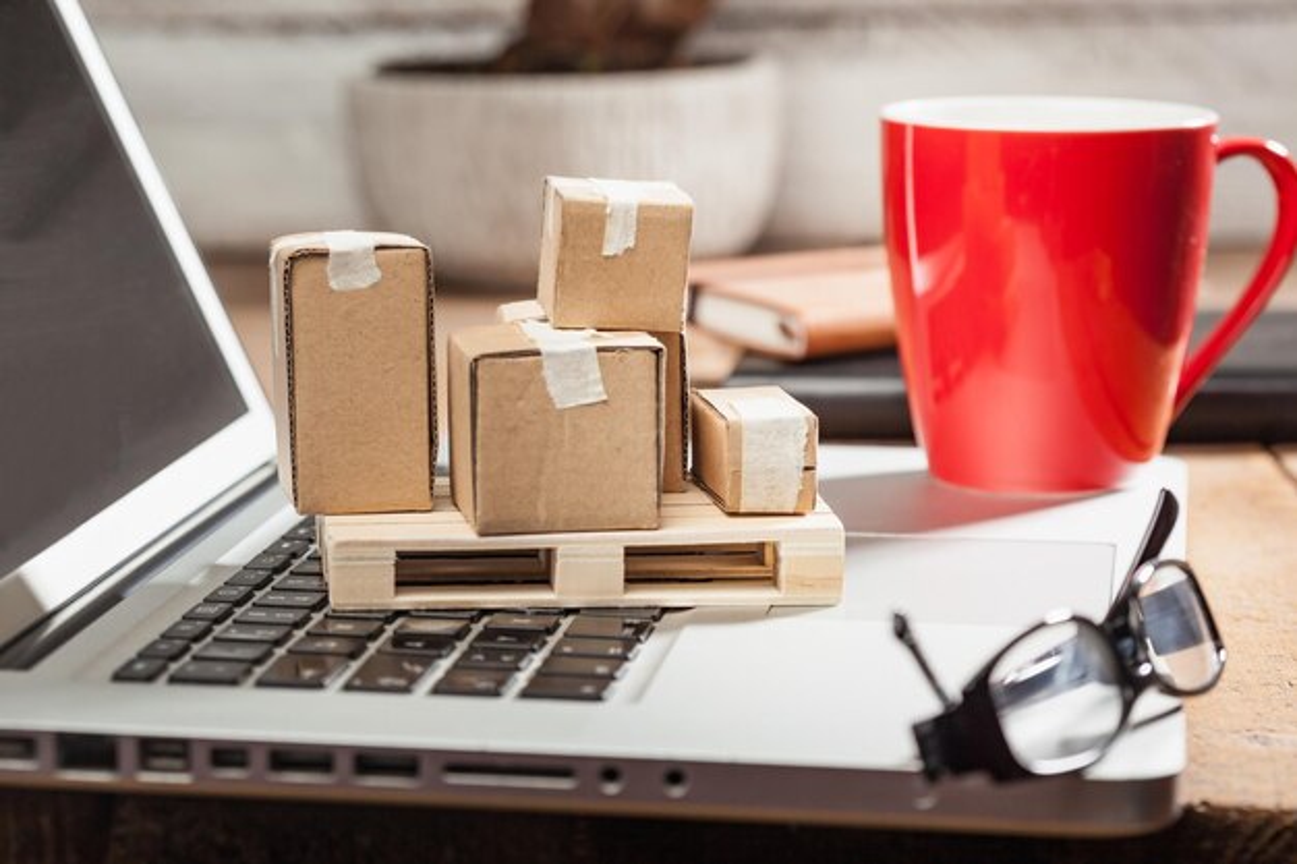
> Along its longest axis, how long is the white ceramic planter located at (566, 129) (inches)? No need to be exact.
6 inches
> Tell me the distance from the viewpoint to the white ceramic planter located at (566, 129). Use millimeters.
1027 millimeters
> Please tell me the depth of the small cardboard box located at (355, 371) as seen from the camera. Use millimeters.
649 millimeters
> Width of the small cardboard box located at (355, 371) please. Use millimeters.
38 millimeters
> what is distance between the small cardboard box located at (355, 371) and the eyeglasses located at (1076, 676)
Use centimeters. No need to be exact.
19 centimeters
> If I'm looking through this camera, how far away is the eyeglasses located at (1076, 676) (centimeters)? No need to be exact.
57 centimeters
